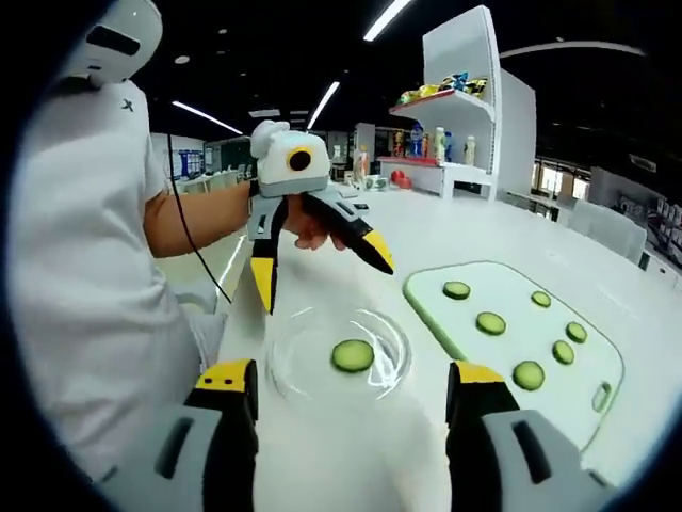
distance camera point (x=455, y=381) Approximately 3.4 inches
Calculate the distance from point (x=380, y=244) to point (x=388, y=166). Approximately 48.3 inches
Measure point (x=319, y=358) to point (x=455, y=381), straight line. Approximately 4.4 inches
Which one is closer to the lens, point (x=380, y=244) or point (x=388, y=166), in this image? Point (x=380, y=244)
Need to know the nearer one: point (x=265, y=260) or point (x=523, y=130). Point (x=265, y=260)
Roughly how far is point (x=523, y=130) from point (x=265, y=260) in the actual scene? Approximately 137.2 inches
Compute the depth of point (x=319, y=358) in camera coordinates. Approximately 6.5 inches
